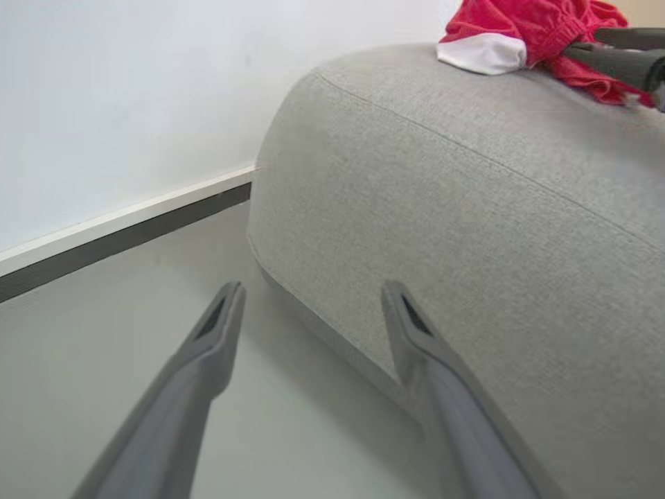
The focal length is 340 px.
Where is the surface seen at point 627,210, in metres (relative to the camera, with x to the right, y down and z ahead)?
(0.185, -0.024, 0.222)

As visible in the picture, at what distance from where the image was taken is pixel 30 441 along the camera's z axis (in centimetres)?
30.1

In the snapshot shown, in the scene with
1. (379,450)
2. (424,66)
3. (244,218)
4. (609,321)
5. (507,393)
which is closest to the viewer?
(609,321)

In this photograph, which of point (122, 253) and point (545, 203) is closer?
point (545, 203)

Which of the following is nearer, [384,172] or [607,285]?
[607,285]

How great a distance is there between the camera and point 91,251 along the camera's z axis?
1.545 ft

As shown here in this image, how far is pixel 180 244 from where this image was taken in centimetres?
55.6

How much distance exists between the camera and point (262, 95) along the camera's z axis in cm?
57.7

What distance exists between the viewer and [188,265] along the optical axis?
528 millimetres

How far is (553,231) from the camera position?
0.23 m

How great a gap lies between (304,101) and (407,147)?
118 mm

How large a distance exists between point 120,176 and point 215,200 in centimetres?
18.1

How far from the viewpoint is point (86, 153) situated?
0.40 m

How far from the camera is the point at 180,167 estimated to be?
52.4 cm

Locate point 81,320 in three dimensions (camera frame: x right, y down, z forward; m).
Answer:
(-0.328, 0.093, 0.411)

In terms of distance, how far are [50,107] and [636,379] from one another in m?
0.56

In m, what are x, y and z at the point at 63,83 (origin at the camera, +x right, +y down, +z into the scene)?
(-0.292, -0.182, 0.345)

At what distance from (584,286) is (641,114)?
0.19m

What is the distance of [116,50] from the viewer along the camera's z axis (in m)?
0.37

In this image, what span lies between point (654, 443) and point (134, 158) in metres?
0.59

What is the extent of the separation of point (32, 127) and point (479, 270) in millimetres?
466

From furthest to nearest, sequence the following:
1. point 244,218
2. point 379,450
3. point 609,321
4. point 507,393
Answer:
point 244,218 > point 379,450 > point 507,393 > point 609,321
